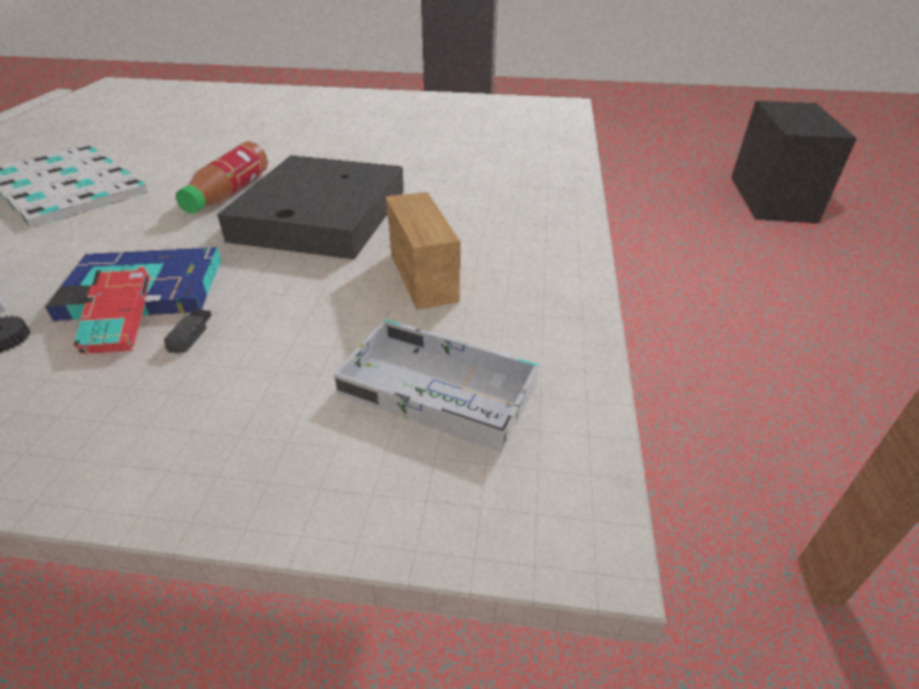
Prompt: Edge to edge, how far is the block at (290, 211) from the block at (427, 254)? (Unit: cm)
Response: 3.3

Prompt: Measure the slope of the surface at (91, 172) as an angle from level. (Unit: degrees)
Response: 0

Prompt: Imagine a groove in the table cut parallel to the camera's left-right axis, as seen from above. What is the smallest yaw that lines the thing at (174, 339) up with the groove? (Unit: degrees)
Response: 80

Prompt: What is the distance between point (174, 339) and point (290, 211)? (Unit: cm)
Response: 20.6

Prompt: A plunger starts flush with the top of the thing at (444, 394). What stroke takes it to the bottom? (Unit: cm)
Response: 1.9

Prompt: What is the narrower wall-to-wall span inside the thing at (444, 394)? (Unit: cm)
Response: 7.1

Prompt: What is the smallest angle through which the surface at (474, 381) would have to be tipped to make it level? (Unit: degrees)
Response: 0

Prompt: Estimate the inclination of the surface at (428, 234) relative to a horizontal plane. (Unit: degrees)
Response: 0

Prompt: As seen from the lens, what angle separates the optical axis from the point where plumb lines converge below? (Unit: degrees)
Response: 51

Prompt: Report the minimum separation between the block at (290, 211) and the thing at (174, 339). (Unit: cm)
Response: 12.9

